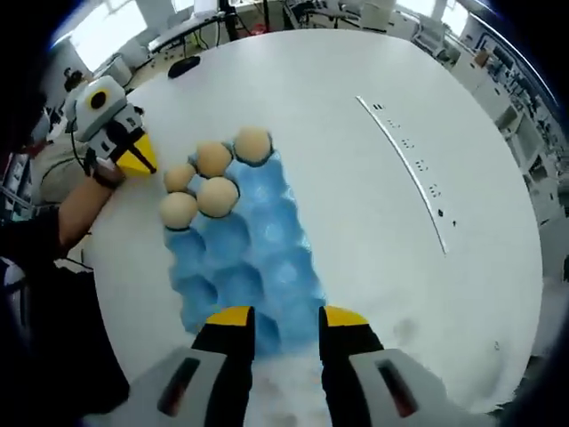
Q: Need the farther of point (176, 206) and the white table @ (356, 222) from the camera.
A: My answer is the white table @ (356, 222).
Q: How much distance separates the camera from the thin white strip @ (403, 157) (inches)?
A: The depth is 8.9 in.
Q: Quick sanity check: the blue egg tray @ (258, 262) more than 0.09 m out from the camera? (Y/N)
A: Y
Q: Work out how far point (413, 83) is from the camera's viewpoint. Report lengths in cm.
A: Close to 28.8 cm.
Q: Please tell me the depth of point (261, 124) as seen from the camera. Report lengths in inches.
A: Roughly 9.9 in from the viewpoint.
